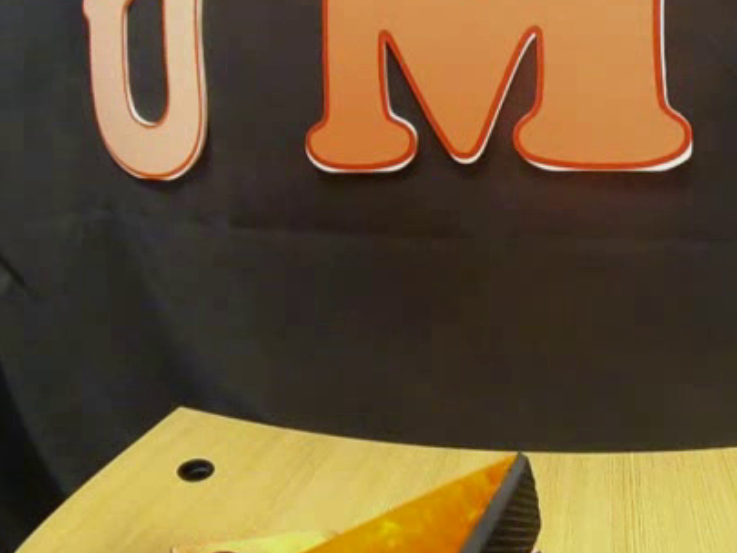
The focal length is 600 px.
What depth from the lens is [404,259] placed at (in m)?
0.581

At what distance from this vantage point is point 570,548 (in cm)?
49.6

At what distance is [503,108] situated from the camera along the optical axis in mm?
466

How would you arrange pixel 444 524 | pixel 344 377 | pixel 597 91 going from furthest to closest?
pixel 344 377 > pixel 597 91 > pixel 444 524

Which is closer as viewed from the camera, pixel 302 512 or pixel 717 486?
pixel 717 486

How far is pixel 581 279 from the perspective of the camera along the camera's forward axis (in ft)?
1.693

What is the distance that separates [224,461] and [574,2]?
71.1 centimetres

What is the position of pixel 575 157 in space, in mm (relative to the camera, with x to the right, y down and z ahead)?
(173, -115, 461)

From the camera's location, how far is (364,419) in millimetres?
721

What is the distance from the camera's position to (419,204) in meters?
0.546

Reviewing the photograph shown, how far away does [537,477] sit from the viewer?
62.3cm

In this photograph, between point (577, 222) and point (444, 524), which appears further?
point (577, 222)

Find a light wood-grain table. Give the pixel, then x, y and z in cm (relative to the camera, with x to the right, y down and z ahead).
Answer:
(699, 521), at (29.7, 29.6, 47.8)

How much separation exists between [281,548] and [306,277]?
1.075 ft

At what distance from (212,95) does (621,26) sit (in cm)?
42.4

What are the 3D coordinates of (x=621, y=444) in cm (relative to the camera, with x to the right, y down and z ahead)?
(27.1, 22.7, 60.5)

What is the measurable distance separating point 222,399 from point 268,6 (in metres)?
0.571

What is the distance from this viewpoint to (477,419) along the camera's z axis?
655mm
